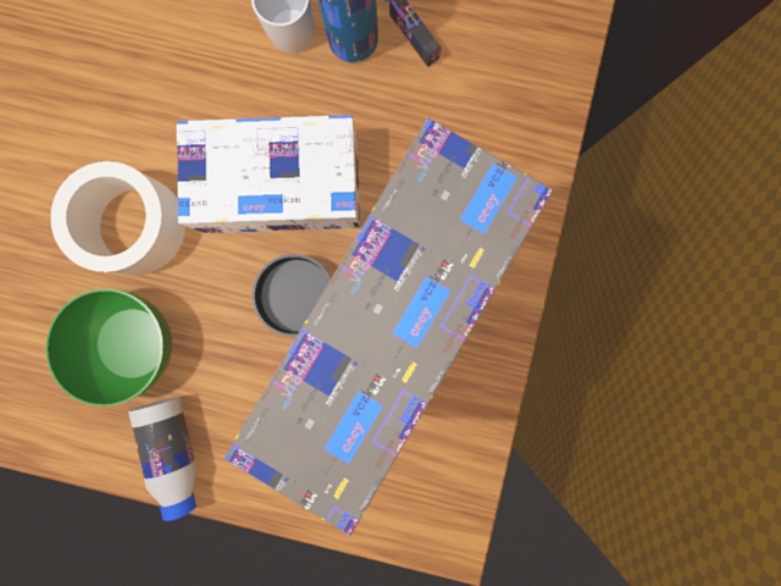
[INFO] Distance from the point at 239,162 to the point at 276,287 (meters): 0.125
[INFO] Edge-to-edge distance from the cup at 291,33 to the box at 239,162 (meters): 0.090
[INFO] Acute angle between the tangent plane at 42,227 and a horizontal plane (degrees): 0
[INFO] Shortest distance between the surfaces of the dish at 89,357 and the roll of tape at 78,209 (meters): 0.016
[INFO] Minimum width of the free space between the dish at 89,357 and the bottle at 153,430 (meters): 0.010
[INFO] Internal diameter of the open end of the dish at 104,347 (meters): 0.106
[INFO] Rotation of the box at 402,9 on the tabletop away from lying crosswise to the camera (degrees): 54
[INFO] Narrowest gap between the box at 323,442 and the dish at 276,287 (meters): 0.017
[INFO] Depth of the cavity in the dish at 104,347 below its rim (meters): 0.043
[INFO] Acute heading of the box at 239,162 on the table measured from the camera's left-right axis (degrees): 2
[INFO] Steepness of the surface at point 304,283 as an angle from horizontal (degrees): 0
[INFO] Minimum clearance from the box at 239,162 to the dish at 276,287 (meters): 0.028
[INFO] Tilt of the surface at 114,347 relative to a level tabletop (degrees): 0
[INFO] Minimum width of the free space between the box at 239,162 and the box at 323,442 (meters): 0.039
